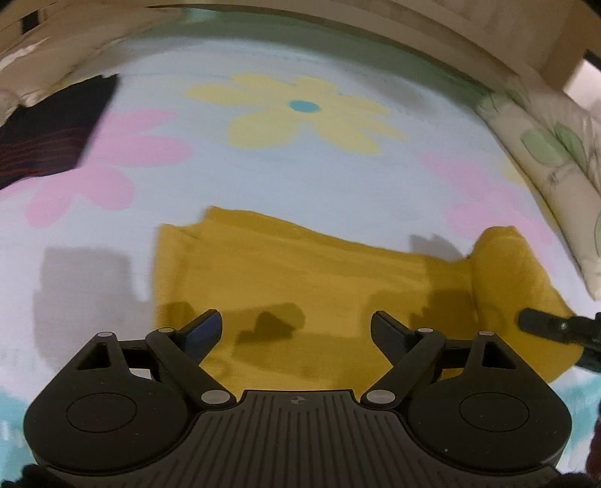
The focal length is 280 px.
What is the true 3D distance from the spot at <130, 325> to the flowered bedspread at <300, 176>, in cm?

Best guess: 21.3 cm.

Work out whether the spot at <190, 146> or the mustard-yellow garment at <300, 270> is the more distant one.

I think the spot at <190, 146>.

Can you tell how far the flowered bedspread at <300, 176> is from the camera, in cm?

Close to 28.6 cm.

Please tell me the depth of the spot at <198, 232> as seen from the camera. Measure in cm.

I'd estimate 21.6 cm.

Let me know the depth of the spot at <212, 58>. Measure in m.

I'd estimate 0.420 m.

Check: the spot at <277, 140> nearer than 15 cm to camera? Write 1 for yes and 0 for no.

0

